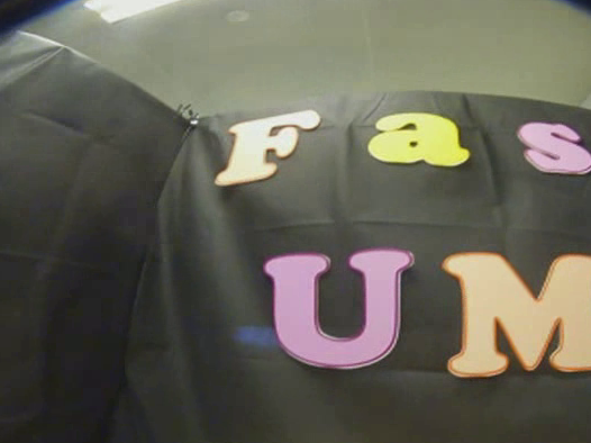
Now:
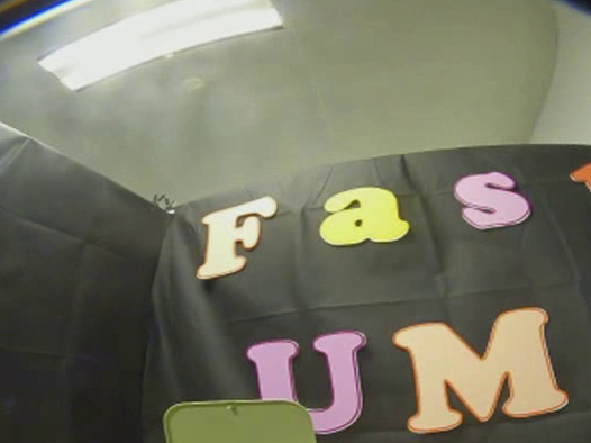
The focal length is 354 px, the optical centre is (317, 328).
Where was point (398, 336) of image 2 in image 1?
[449, 262]
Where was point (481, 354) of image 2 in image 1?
[536, 295]
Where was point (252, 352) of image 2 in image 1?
[271, 265]
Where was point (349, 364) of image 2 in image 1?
[391, 287]
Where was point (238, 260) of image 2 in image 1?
[268, 167]
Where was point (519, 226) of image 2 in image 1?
[582, 177]
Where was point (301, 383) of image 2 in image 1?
[327, 305]
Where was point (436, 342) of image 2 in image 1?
[490, 274]
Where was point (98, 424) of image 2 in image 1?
[81, 342]
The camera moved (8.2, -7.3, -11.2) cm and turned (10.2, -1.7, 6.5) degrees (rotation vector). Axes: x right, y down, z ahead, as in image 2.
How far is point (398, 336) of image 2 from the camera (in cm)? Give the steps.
Same point in image 1: (449, 262)
Lens distortion: too large to triangulate
Depth: about 75.5 cm
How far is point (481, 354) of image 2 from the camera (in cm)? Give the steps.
Same point in image 1: (536, 295)
Lens distortion: too large to triangulate
Depth: about 68.2 cm
